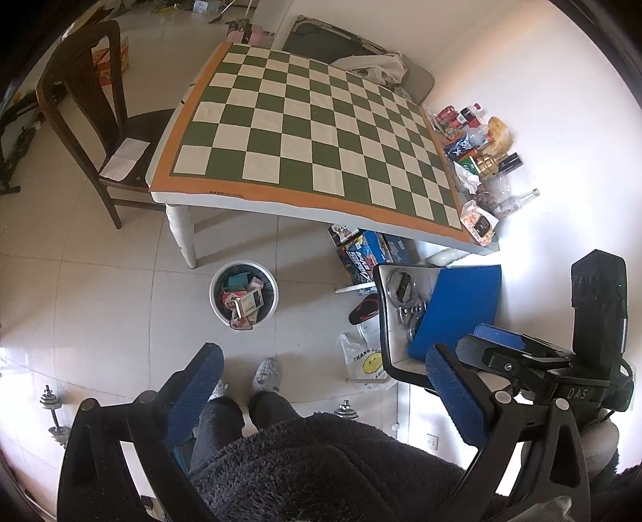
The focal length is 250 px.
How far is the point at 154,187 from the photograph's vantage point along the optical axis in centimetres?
34.7

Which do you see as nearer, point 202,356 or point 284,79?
point 202,356

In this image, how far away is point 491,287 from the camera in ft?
2.57

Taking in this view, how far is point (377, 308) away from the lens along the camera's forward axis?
1329 mm

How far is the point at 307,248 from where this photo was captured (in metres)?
1.27

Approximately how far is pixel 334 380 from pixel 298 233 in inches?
30.75

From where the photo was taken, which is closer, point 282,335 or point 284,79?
point 284,79

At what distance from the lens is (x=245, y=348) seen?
101.6cm

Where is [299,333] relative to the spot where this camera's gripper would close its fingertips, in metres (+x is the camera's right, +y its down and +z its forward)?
(-0.109, 0.253, 1.011)

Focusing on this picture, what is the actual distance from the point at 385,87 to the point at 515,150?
0.84m

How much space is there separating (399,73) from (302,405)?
1.92 m

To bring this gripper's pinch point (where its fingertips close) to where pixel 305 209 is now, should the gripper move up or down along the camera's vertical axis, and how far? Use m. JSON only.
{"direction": "up", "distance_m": 0.162}

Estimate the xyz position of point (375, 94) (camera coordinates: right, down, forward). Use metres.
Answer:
(0.204, -0.686, 0.743)

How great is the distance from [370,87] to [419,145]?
31.5 cm

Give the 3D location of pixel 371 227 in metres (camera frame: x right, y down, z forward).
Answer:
(0.120, -0.112, 0.585)

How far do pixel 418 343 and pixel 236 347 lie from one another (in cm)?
75.8

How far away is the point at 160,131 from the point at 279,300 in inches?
36.13

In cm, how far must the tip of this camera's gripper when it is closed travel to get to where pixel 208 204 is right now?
40.4

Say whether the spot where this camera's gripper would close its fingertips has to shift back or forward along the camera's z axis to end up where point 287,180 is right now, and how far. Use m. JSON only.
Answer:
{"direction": "forward", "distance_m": 0.337}

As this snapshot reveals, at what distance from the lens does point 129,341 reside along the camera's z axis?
2.603 feet

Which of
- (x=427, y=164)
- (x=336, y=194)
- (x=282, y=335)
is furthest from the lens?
(x=282, y=335)

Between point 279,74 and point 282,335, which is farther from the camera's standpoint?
point 282,335

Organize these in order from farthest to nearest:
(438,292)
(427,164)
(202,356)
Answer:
(438,292)
(427,164)
(202,356)

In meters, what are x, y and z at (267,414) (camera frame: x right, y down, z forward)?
(-0.178, 0.458, 0.691)

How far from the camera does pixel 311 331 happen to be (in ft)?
3.84

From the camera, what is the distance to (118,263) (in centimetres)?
83.9

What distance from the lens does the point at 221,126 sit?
1.421ft
